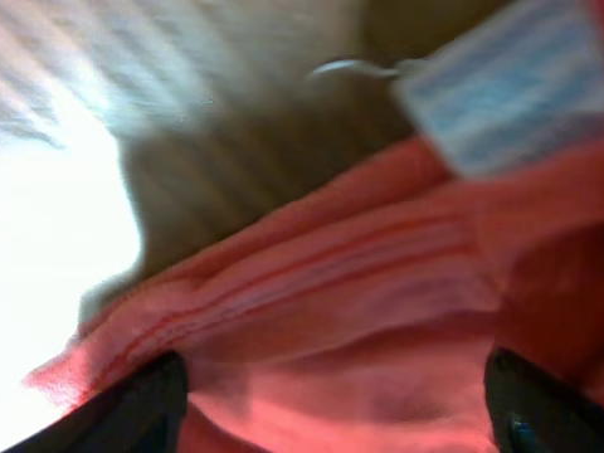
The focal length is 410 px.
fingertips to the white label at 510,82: 2.9 in.
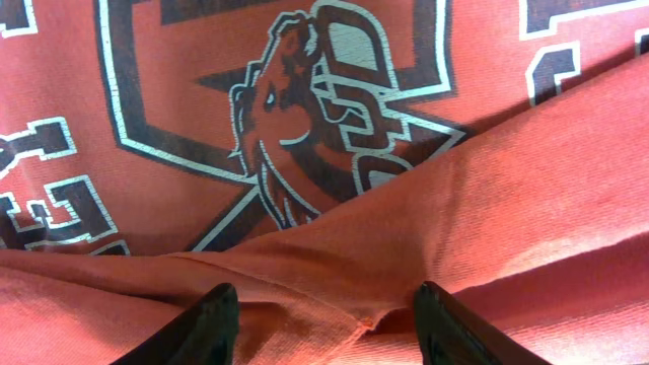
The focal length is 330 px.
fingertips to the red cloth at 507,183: 2.5 in.
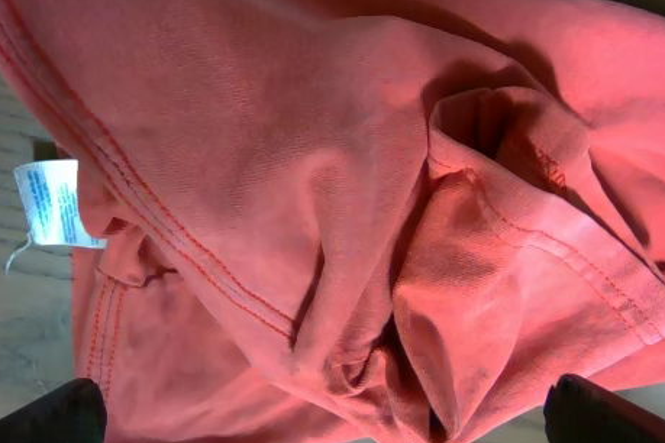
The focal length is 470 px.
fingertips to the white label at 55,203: 4.4 in.
